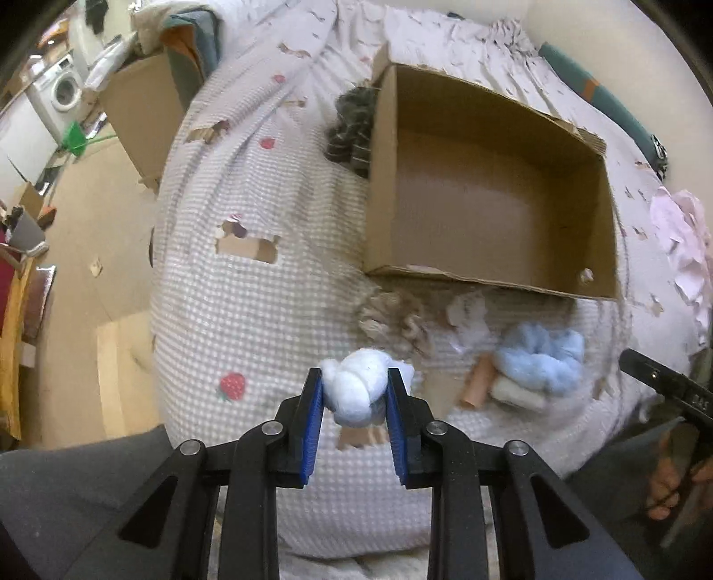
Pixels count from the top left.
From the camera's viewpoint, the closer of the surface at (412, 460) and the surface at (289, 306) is the surface at (412, 460).
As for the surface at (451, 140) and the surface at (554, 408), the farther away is the surface at (451, 140).
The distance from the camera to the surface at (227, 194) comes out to 27.0 centimetres.
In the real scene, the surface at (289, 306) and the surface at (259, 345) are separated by 4.4 centimetres, point to point.
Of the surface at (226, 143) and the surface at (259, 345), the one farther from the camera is the surface at (226, 143).
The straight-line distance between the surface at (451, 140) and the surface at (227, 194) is 27.2 centimetres.
